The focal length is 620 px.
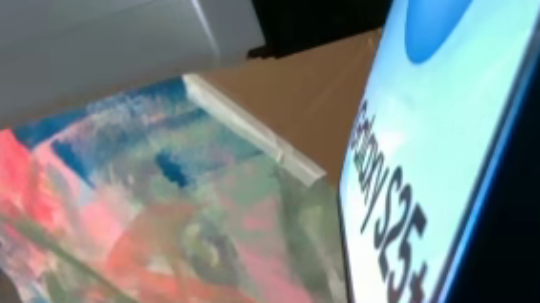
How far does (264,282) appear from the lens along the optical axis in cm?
102.1

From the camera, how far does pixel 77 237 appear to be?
1.076 meters

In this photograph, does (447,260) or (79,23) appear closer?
(447,260)

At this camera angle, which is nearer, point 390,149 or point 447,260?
point 447,260

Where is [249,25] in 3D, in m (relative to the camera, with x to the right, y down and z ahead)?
(-0.006, -0.039, 0.199)

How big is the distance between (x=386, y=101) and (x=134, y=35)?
14.3 centimetres

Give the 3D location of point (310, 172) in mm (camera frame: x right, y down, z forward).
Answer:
(59, 30, 874)

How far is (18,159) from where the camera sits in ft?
3.334

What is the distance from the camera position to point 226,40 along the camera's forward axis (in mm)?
202

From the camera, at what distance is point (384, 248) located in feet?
0.188

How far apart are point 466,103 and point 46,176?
40.94 inches

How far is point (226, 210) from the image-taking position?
3.166 ft

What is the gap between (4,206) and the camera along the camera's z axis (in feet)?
3.531

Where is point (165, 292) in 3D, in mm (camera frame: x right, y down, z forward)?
(-179, 248, 1094)

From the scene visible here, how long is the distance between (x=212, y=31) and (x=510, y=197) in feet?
0.561

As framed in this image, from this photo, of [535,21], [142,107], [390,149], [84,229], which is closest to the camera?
[535,21]

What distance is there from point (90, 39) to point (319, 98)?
616 mm

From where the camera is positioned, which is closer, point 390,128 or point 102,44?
point 390,128

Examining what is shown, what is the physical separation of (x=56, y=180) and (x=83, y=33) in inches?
33.92

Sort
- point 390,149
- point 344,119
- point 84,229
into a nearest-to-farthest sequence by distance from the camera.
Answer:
point 390,149, point 344,119, point 84,229

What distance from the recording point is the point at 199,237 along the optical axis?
100.8 centimetres

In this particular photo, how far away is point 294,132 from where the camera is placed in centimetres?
84.5

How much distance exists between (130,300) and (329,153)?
0.503 metres
